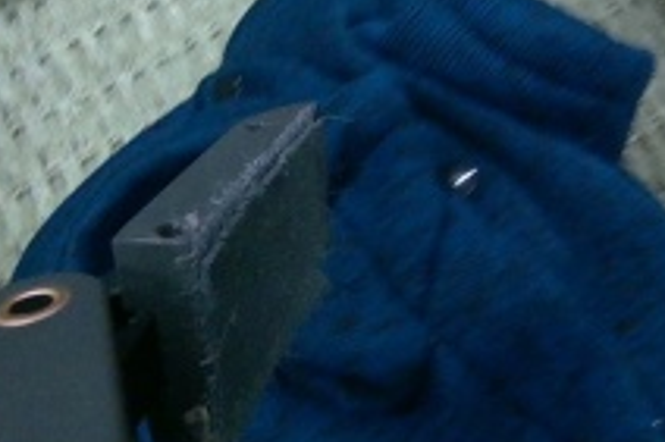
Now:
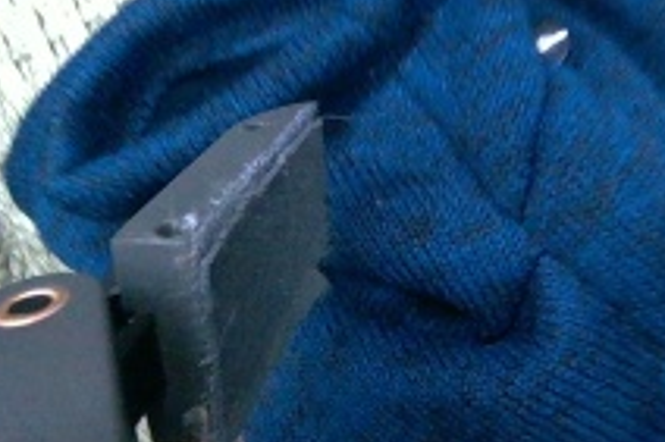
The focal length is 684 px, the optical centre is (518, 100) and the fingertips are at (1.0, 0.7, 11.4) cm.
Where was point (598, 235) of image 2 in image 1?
[478, 326]
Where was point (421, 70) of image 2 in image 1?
[352, 205]
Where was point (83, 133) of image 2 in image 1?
[82, 256]
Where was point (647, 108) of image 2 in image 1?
[532, 231]
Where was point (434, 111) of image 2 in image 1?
[361, 236]
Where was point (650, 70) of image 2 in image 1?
[537, 201]
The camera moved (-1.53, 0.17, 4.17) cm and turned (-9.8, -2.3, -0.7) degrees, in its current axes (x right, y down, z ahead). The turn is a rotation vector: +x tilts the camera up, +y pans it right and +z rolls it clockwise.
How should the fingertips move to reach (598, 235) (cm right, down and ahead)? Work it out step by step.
Same point in image 1: (478, 326)
Lens distortion: small
With the camera's turn undone = (478, 326) rotated by (9.8, 2.3, 0.7) degrees = (505, 201)
Disparity in x = 505 - 598 = -93 px
Pixels from centre = 505 - 518 = -13 px
Depth = (focal length * move right - pixels from centre * move ahead) / disparity = (684 * (-1.53) - (-13) * 4.17) / (-93) = (-1046.52 - (-54.21)) / (-93) = -992.31 / (-93) = 10.7 cm
Right of the camera = (x - centre x) * depth / focal length = (598 - 518) * 10.7 / 684 = 1.3 cm
Down from the camera = (y - centre y) * depth / focal length = (235 - 100) * 10.7 / 684 = 2.1 cm
Offset = (right, down, depth) - fingertips = (1.3, 2.1, 10.7) - (1.0, 0.7, 11.4) = (0.3, 1.4, -0.7) cm
Would closing now pinch that exact spot? maybe
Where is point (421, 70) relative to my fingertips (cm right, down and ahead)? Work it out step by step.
Same point in image 1: (352, 205)
Lens distortion: small
With the camera's turn undone = (352, 205) rotated by (9.8, 2.3, 0.7) degrees = (382, 85)
Disparity in x = 382 - 421 = -39 px
Pixels from centre = 382 - 518 = -136 px
Depth = (focal length * move right - pixels from centre * move ahead) / disparity = (684 * (-1.53) - (-136) * 4.17) / (-39) = (-1046.52 - (-567.12)) / (-39) = -479.4 / (-39) = 12.3 cm
Right of the camera = (x - centre x) * depth / focal length = (421 - 518) * 12.3 / 684 = -1.7 cm
Down from the camera = (y - centre y) * depth / focal length = (70 - 100) * 12.3 / 684 = -0.5 cm
Offset = (right, down, depth) - fingertips = (-1.7, -0.5, 12.3) - (1.0, 0.7, 11.4) = (-2.7, -1.2, 0.9) cm
Would closing now pinch that exact spot? maybe
